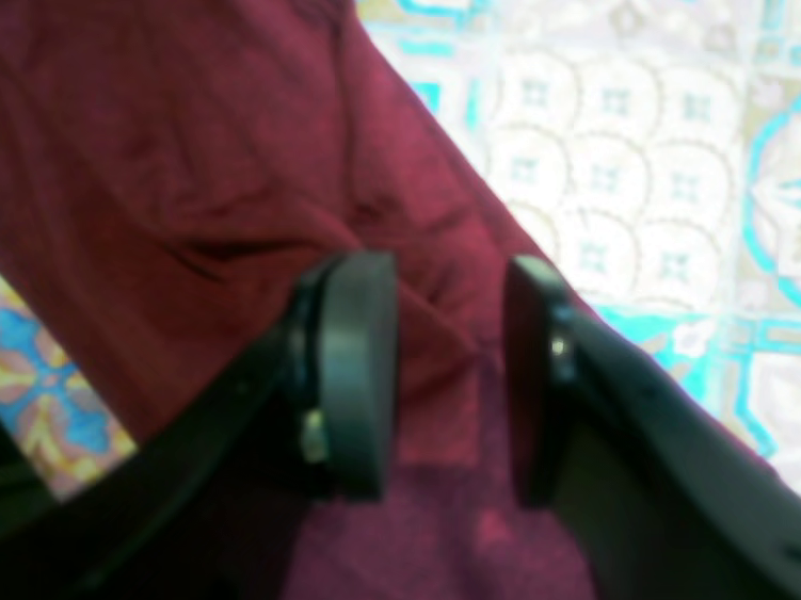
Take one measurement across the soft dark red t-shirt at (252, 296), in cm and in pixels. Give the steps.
Real size: about 14.7 cm
Endpoints: (111, 406), (451, 144)
Apparent size = sqrt((451 - 111)^2 + (406 - 144)^2) = 429 px
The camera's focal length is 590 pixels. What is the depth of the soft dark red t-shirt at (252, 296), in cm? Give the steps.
Distance = focal length * real size / apparent size = 590 * 14.7 / 429 = 20.2 cm
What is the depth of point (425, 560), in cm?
19.6
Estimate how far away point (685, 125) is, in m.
0.205
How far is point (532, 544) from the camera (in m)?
0.194
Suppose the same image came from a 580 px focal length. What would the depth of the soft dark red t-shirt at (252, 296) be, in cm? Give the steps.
Distance = focal length * real size / apparent size = 580 * 14.7 / 429 = 19.9 cm
